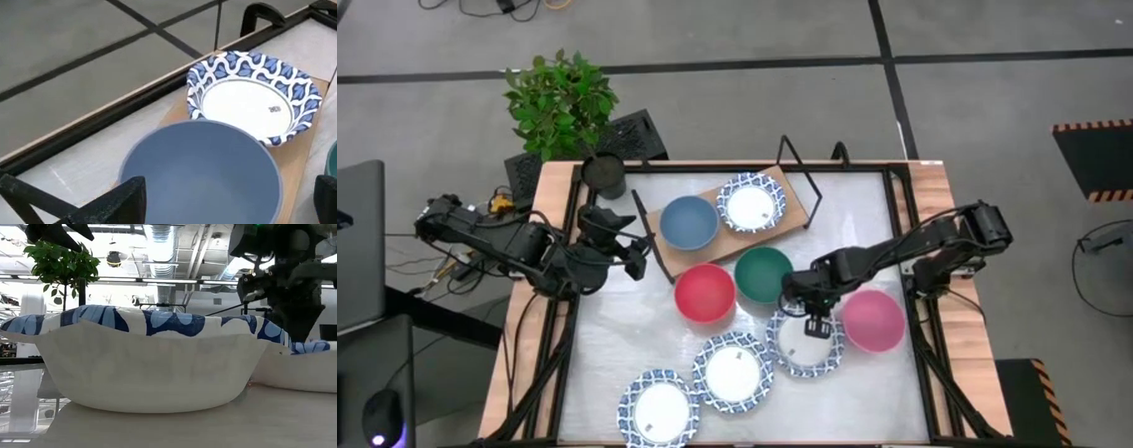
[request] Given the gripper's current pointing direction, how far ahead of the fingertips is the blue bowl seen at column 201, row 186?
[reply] Estimated 22.2 centimeters.
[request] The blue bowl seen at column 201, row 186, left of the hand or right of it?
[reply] My answer: left.
